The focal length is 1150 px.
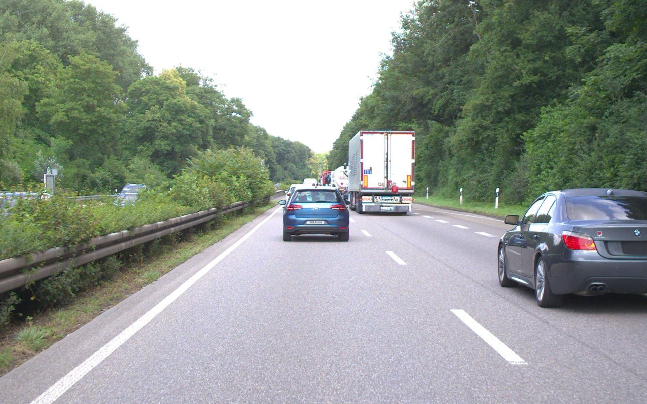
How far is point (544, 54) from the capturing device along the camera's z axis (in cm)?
6204

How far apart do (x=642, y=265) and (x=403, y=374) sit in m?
4.14

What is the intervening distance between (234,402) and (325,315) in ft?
16.9

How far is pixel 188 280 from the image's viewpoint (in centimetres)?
1751

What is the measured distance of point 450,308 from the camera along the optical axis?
45.9 ft

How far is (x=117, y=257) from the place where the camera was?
1688 cm

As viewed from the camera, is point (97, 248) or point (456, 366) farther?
point (97, 248)

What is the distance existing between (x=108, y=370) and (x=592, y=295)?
223 inches

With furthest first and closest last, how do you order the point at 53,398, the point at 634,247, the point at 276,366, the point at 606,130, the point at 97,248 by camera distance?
the point at 606,130 > the point at 97,248 > the point at 634,247 > the point at 276,366 > the point at 53,398

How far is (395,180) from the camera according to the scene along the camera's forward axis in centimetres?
5341

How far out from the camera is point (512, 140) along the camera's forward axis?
70.2 metres

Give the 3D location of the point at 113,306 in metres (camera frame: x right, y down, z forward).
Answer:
(-2.54, 1.32, 14.08)

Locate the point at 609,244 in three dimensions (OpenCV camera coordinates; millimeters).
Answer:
(3075, 492, 12308)

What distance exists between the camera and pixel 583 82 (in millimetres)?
56645

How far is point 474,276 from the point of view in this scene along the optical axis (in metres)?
18.7

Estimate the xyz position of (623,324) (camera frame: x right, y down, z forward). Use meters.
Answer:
(3.27, 1.35, 12.48)

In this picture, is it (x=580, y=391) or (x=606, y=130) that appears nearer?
(x=580, y=391)

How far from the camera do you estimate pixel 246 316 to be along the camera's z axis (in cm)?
1286

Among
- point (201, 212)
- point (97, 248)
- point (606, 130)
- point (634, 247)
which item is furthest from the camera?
point (606, 130)

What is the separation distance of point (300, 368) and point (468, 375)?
137cm

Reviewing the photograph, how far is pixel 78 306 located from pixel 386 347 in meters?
4.71

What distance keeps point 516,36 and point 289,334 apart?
180 ft

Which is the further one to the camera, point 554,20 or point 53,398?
point 554,20
